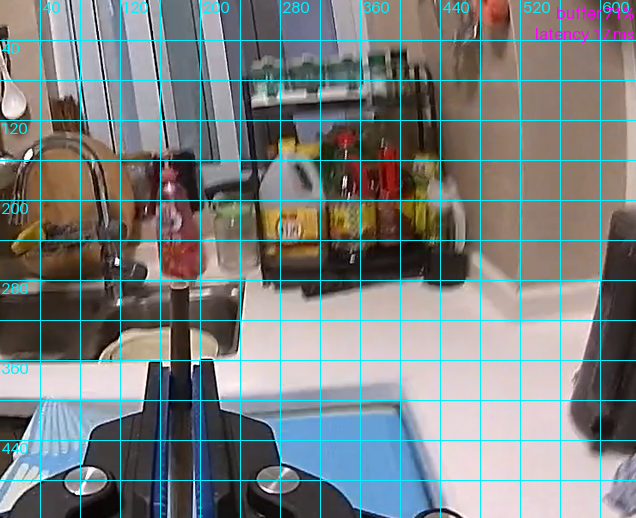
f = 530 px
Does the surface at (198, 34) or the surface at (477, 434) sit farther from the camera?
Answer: the surface at (198, 34)
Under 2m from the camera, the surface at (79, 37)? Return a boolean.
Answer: true
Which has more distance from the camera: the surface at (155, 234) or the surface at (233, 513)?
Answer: the surface at (155, 234)
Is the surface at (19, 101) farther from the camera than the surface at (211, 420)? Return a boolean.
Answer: true
